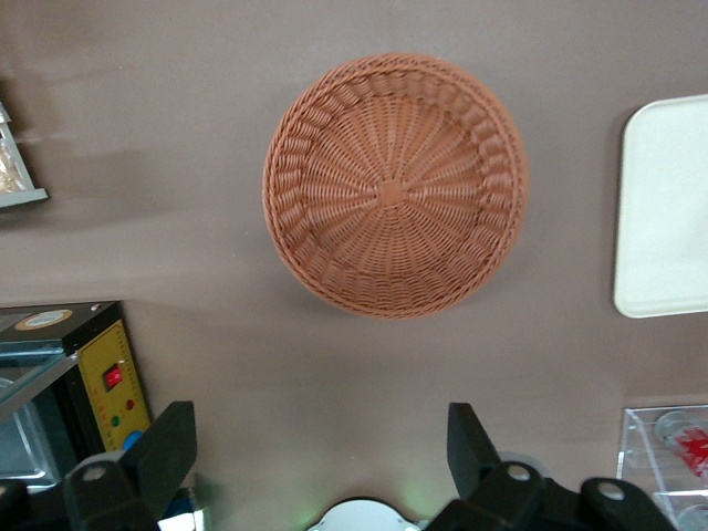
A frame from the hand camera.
- the basket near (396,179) left-right relation to gripper: right
- approach-axis distance from the gripper tips to the basket: 37.4 cm
